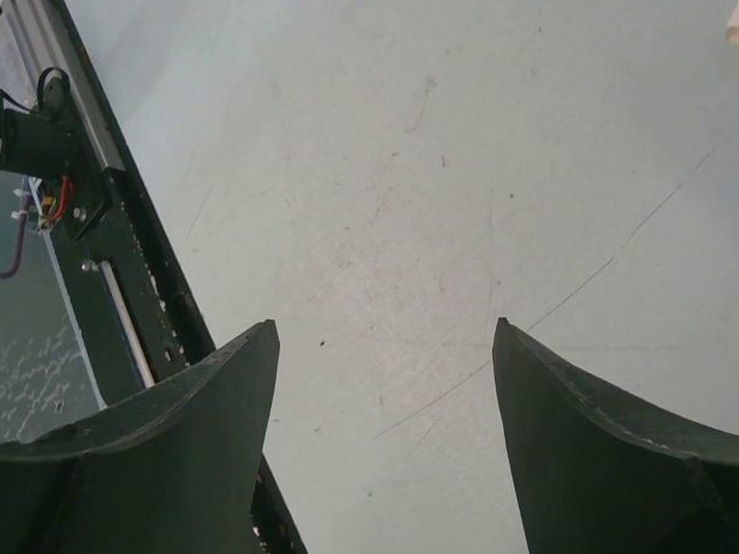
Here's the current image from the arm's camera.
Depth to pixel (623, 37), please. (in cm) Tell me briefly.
28.3 centimetres, roughly.
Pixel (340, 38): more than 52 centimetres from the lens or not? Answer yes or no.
No.
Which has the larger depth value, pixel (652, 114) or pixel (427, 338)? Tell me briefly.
Pixel (427, 338) is more distant.
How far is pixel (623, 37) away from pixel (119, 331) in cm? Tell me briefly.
I'd say 47.9 centimetres.
